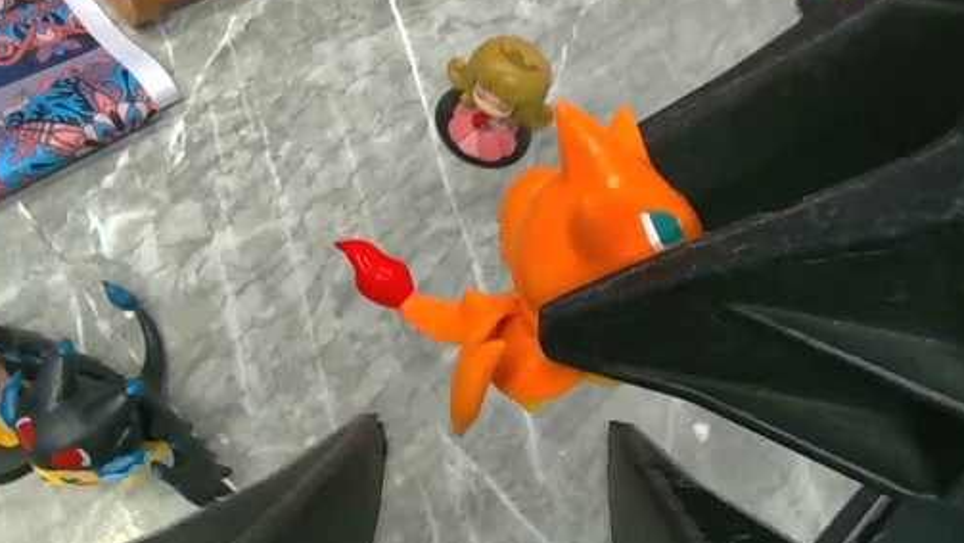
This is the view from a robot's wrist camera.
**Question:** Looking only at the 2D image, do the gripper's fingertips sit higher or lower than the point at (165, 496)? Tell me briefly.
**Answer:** In the 2D image, the gripper's fingertips appear higher than the point at (165, 496).

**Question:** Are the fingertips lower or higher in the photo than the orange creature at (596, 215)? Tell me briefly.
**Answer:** The fingertips are lower in the photo.

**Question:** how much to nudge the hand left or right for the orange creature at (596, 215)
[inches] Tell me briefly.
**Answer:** 0.7 inches to the right, more or less.

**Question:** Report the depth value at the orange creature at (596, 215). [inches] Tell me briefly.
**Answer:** Depth: 5.4 inches.

